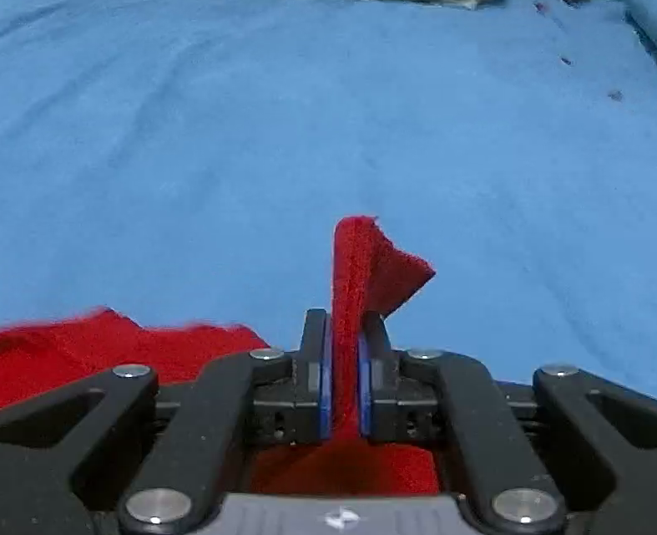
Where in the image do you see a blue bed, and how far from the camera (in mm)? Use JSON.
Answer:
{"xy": [246, 99], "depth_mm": 561}

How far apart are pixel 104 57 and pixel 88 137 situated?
0.21m

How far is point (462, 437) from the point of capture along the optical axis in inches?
2.95

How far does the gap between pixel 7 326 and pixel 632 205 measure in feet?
1.41

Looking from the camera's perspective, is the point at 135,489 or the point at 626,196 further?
the point at 626,196

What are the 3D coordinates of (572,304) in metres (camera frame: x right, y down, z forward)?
(0.141, 0.024, 0.342)

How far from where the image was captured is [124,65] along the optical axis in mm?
615

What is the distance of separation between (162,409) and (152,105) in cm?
49.4

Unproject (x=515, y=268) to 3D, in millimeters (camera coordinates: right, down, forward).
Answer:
(114, 2, 369)

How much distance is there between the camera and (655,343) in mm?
315

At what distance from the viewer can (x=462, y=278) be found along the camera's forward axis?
0.36 meters

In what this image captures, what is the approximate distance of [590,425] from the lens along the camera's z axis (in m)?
0.07

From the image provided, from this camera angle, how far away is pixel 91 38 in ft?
2.28

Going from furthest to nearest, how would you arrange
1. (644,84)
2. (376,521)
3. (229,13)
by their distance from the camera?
(229,13), (644,84), (376,521)

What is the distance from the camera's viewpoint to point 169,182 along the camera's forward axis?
0.43 metres

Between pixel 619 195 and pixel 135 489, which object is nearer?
pixel 135 489

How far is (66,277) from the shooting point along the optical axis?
33.6 cm

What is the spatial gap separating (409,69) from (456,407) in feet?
2.03
